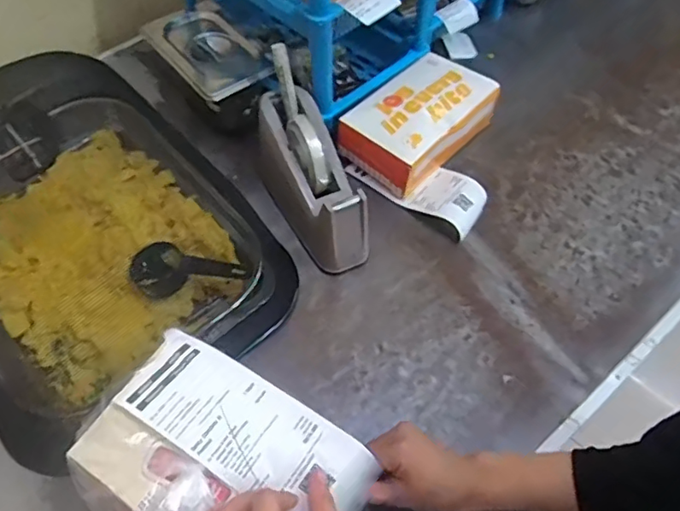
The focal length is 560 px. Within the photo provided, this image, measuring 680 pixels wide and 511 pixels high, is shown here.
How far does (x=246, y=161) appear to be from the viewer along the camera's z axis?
697 mm

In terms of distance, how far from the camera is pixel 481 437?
1.770 feet

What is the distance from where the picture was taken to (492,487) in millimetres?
432

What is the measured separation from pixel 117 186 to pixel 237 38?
0.769 ft

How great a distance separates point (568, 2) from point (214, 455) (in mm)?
832

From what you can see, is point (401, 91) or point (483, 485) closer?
point (483, 485)

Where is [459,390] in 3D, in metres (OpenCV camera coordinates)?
(0.114, 0.130, 0.553)

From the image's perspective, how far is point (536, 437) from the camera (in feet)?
1.771

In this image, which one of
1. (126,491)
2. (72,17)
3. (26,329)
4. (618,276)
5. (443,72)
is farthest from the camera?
(72,17)

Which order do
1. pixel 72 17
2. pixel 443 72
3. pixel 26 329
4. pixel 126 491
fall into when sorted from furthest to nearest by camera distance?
pixel 72 17, pixel 443 72, pixel 26 329, pixel 126 491

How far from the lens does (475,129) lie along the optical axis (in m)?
0.688

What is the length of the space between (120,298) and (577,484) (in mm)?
441

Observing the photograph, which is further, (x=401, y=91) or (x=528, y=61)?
(x=528, y=61)

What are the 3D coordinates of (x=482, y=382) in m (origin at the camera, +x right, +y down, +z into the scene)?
(0.138, 0.123, 0.559)

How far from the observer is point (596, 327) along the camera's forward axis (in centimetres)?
58.9

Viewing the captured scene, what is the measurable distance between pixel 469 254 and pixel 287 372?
0.240 m

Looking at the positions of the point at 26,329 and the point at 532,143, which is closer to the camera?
the point at 26,329

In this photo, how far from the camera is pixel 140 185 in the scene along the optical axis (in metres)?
0.650

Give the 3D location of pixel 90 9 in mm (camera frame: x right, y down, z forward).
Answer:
(-359, -354, 791)

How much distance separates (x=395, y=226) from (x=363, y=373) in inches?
6.84

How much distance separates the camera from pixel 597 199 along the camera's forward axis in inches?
26.78

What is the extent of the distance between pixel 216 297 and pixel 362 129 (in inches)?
9.90

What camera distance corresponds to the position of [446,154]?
684 millimetres
